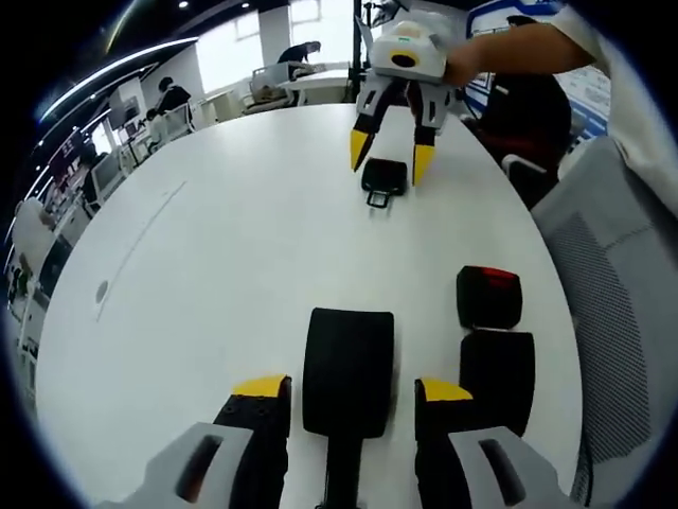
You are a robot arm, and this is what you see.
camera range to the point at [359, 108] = 0.206 m
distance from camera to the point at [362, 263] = 0.186 m
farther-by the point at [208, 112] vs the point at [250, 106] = 0.316 m
